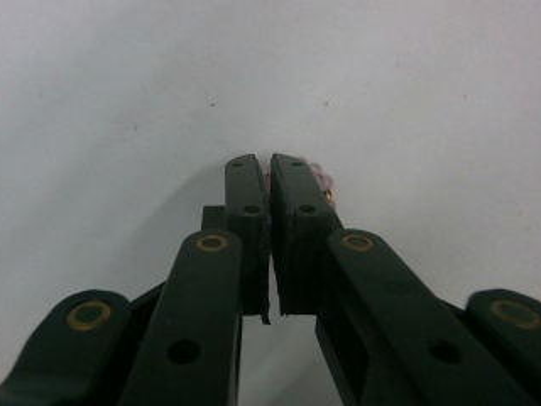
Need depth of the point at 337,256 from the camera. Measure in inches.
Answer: 2.8
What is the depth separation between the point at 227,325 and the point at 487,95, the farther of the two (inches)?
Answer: 2.4
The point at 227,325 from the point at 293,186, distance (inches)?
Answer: 1.6
